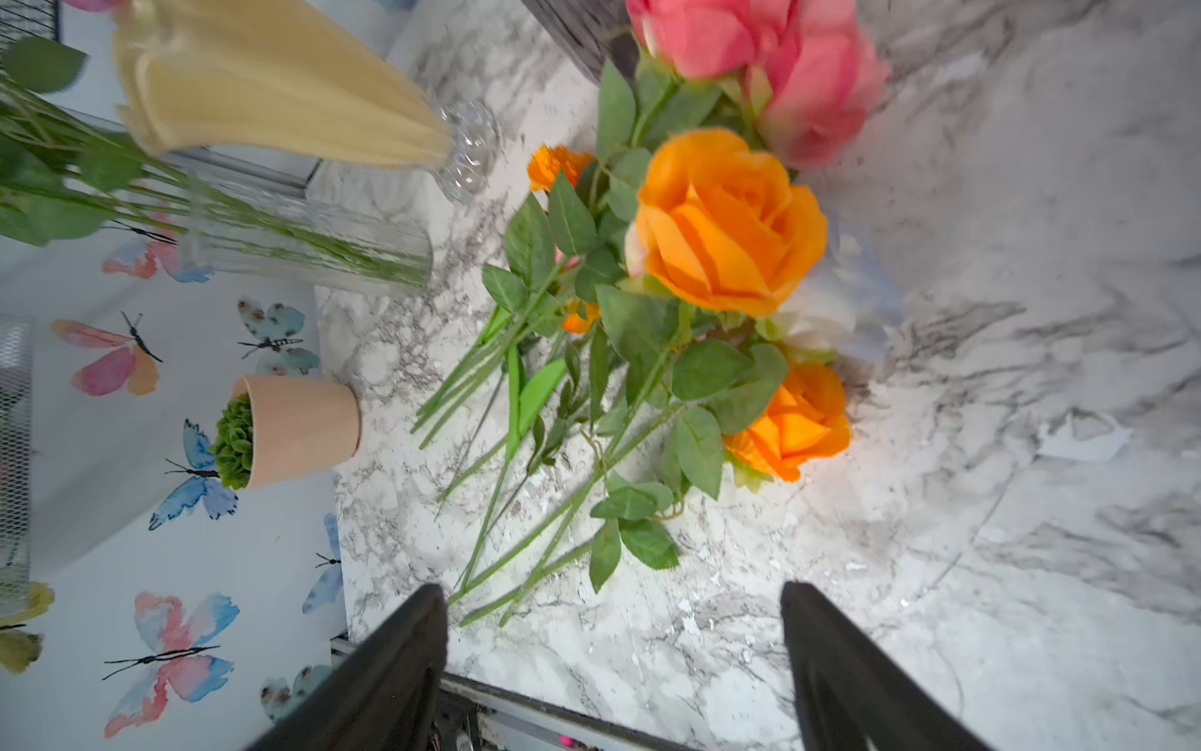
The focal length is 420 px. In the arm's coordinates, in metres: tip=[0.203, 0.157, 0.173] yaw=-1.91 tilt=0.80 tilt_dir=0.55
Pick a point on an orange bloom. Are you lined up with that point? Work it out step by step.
Orange bloom: pixel (577, 324)
Where the gripper would land if lowered straight down: (805, 475)
Offset right in the image ≈ -0.145 m
Offset up in the image ≈ 0.083 m
Image right, in the arm's axes = (cos(yaw), sin(yaw)) = (cos(-1.91), sin(-1.91)) = (-0.333, -0.943)
Image up, in the arm's axes = (-sin(yaw), cos(yaw)) = (0.943, -0.333)
Move = offset right · image right + offset up · image up = -0.145 · (-0.333, -0.943) + 0.083 · (0.943, -0.333) = (0.127, 0.109) m
Target = tip + move = (0.203, 0.157) + (0.127, 0.109) = (0.330, 0.266) m
Length of the move = √(0.127² + 0.109²) = 0.167 m
Lined up (within 0.02 m)? 0.167 ≥ 0.02, so no
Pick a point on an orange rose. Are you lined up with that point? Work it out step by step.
Orange rose: pixel (802, 429)
Where the gripper would land if lowered straight down: (805, 475)
Offset right in the image ≈ 0.009 m
Offset up in the image ≈ 0.028 m
Image right, in the arm's axes = (cos(yaw), sin(yaw)) = (cos(-1.91), sin(-1.91)) = (-0.333, -0.943)
Image up, in the arm's axes = (-sin(yaw), cos(yaw)) = (0.943, -0.333)
Move = offset right · image right + offset up · image up = 0.009 · (-0.333, -0.943) + 0.028 · (0.943, -0.333) = (0.023, -0.018) m
Target = tip + move = (0.203, 0.157) + (0.023, -0.018) = (0.226, 0.139) m
Length of the move = √(0.023² + (-0.018)²) = 0.029 m
Lined up (within 0.02 m)? 0.029 ≥ 0.02, so no
